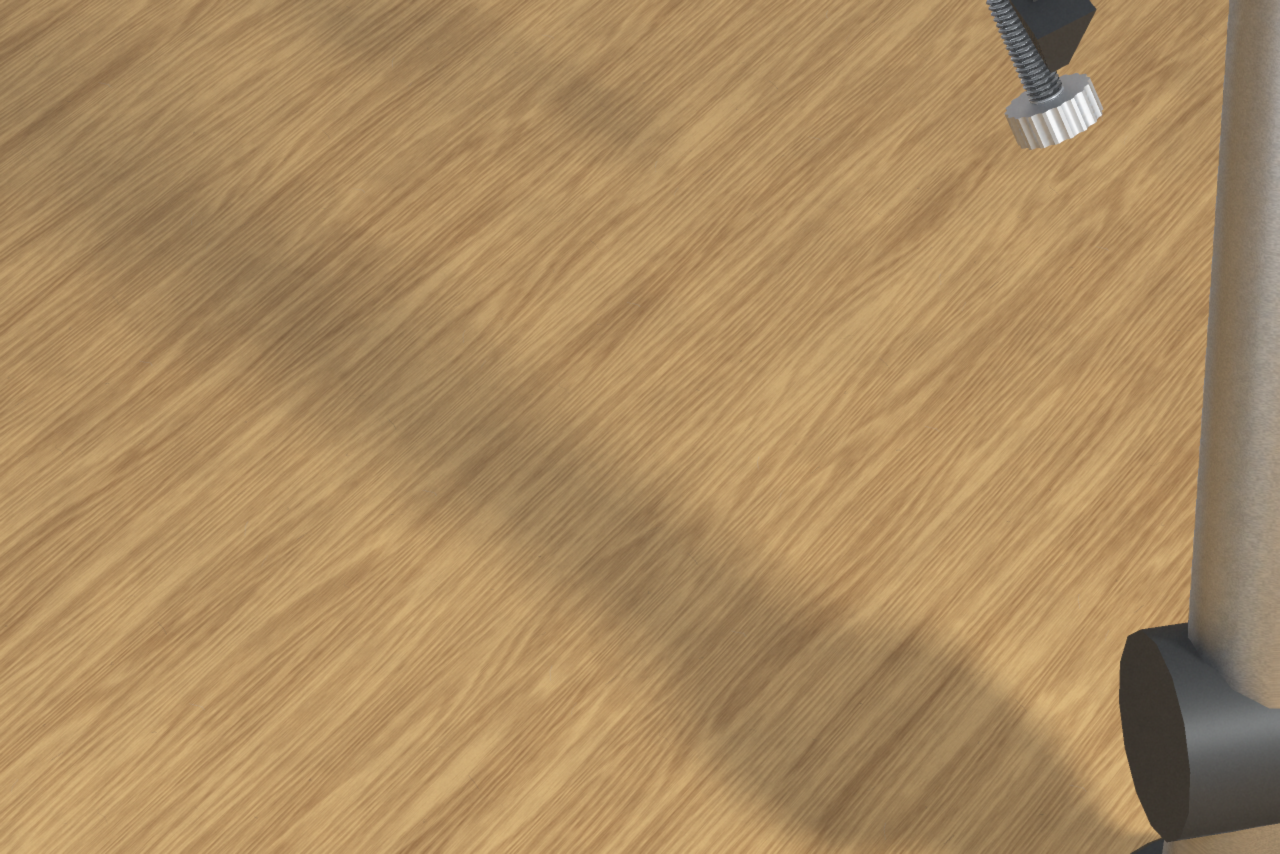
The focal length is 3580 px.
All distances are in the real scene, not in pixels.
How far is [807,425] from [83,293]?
43.7 cm

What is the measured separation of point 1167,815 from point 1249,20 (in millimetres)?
381

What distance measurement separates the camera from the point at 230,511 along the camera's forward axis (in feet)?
6.42

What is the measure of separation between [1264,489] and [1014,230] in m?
0.68

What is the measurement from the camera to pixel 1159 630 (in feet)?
5.20

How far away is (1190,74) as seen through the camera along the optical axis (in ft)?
7.48

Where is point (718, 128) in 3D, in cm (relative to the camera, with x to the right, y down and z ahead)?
(4.9, -18.6, 223.3)

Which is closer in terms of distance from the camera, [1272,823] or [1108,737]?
[1272,823]

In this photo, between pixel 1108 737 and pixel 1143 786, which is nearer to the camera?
pixel 1143 786

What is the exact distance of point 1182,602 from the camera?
190.3cm

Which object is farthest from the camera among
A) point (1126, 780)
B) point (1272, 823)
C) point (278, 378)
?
point (278, 378)

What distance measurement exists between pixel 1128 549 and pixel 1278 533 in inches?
17.02

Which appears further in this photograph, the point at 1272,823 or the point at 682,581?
the point at 682,581

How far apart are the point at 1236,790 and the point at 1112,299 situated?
596 millimetres

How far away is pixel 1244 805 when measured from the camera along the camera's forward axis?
155.9 cm

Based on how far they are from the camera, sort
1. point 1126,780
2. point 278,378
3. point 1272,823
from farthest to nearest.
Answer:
point 278,378 > point 1126,780 > point 1272,823

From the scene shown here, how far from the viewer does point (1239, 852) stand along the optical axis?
160.3 centimetres

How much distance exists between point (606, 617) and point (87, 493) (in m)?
0.30

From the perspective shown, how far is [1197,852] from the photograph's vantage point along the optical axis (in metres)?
1.62

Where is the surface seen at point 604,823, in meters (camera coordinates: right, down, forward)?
(-0.018, 0.197, 1.778)

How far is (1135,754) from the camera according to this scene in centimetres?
162.1

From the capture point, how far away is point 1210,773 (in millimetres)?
1547

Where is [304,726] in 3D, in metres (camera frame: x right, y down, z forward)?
(-0.171, 0.153, 1.829)
